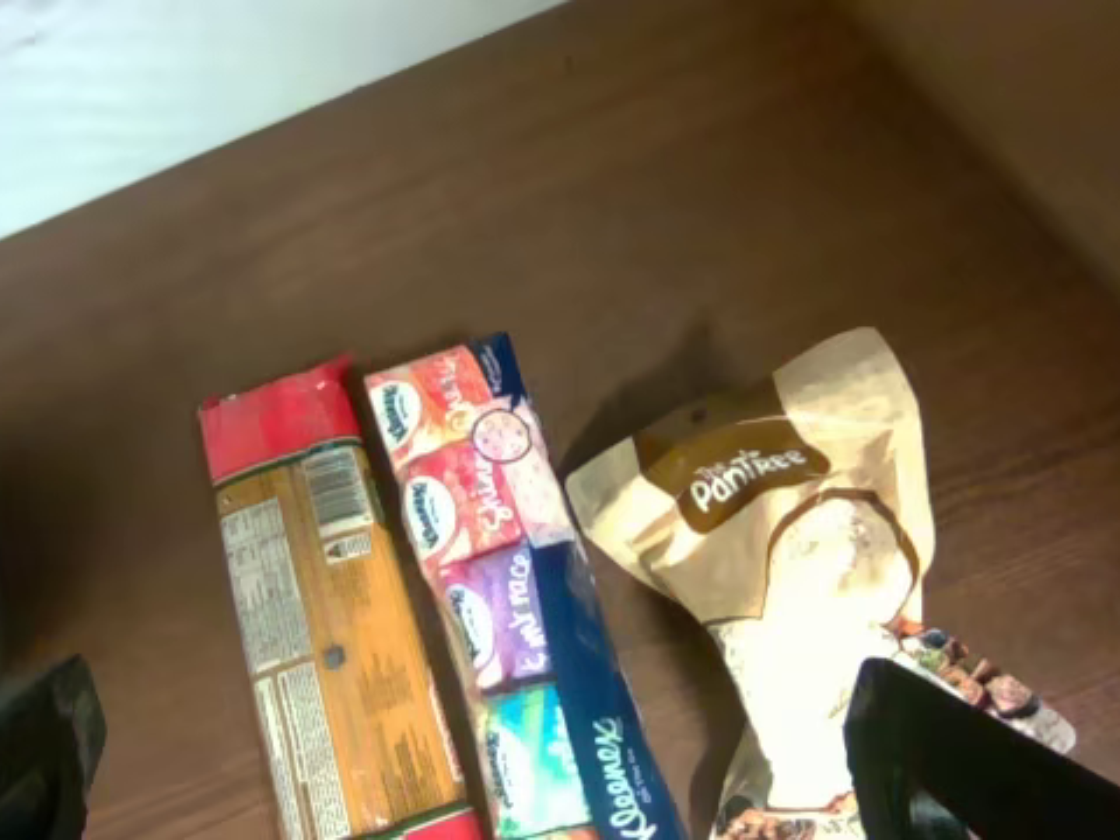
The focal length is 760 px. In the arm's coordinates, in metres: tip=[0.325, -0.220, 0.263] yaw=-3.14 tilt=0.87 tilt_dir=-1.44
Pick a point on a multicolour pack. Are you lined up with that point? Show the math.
Multicolour pack: at (579, 789)
Going straight down, the gripper lands at: (561, 745)
Gap right in the picture: about 0.006 m
Gap up in the picture: about -0.015 m
Picture right, in the arm's axes = (cos(yaw), sin(yaw)) = (cos(-3.14), sin(-3.14)) = (-1.000, -0.002)
Picture up, in the arm's axes = (-sin(yaw), cos(yaw)) = (0.002, -1.000)
Move = gap right * picture right + gap up * picture up = 0.006 * (-1.000, -0.002) + (-0.015) * (0.002, -1.000) = (-0.006, 0.015) m
New position = tip + move = (0.325, -0.220) + (-0.006, 0.015) = (0.319, -0.205) m
Length of the move = sqrt((-0.006)^2 + 0.015^2) = 0.016 m
Lined up (within 0.02 m)? 0.016 < 0.02, so yes
